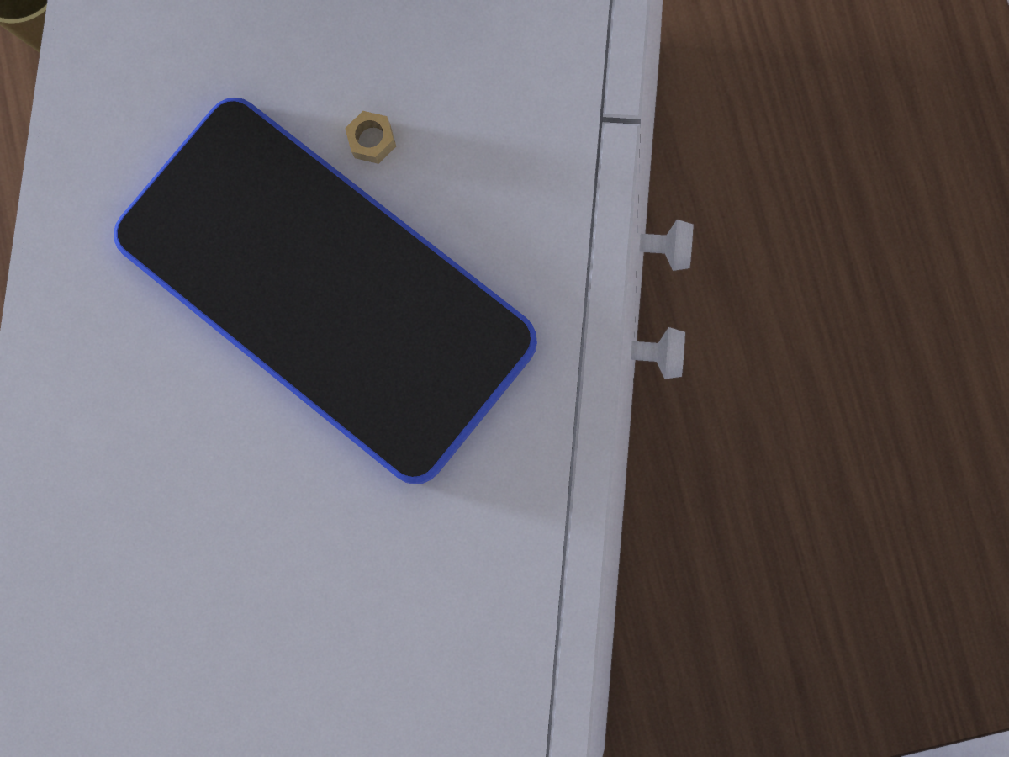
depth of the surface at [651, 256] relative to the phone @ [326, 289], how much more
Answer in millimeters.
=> ~605 millimetres
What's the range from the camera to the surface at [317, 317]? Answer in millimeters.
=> ~593 millimetres
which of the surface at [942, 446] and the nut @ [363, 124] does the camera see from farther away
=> the surface at [942, 446]
